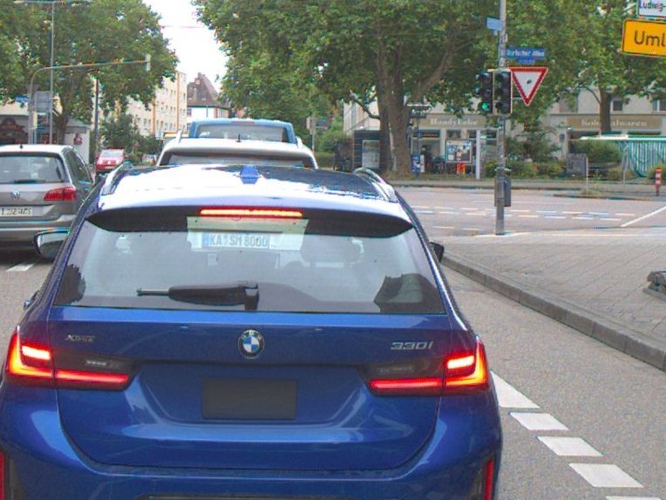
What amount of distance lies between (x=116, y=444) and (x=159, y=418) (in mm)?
153

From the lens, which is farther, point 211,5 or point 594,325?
point 211,5

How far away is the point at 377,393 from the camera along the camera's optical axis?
441 centimetres

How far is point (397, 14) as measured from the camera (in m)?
70.0

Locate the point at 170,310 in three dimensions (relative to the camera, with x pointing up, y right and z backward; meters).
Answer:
(-0.17, -0.49, -4.28)

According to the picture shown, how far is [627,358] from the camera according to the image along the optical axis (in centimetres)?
1130

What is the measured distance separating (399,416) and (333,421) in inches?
8.4

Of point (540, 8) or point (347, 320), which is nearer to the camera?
point (347, 320)

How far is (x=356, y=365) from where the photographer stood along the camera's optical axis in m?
4.36

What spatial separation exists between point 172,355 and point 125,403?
0.20m

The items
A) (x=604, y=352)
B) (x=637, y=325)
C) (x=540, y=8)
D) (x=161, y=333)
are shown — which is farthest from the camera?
(x=540, y=8)

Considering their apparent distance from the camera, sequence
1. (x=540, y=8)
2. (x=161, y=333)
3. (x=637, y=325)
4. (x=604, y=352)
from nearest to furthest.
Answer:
(x=161, y=333)
(x=604, y=352)
(x=637, y=325)
(x=540, y=8)

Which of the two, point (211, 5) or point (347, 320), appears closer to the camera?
point (347, 320)

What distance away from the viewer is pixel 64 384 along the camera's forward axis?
4415mm

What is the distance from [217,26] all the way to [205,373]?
6877cm

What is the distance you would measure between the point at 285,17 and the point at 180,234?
63892 millimetres

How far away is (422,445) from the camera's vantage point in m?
4.41

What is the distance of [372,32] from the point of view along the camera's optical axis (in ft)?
249

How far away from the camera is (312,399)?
4.39 meters

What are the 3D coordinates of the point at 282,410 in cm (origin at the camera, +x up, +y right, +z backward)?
(-47, -16, -434)

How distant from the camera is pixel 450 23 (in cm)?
7005

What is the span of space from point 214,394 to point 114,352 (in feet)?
1.08

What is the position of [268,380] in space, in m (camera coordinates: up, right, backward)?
(-0.39, -0.20, -4.46)
